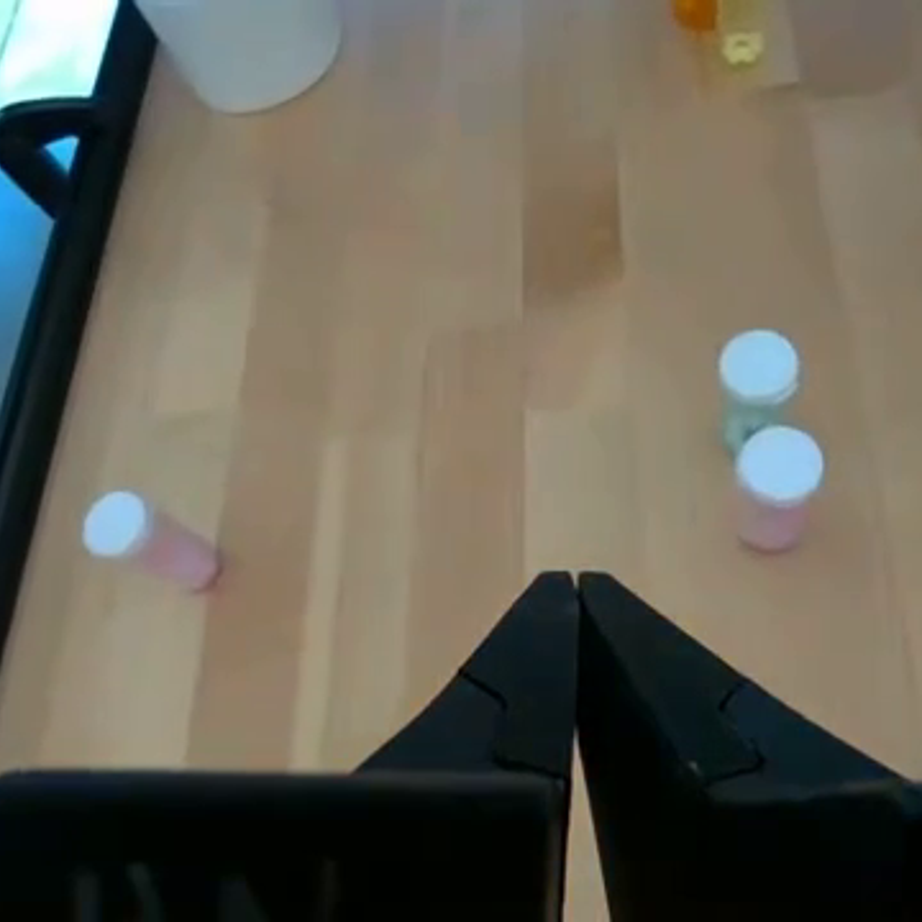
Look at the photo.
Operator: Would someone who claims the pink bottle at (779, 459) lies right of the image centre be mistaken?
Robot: No.
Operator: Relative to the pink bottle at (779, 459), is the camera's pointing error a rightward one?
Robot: No.
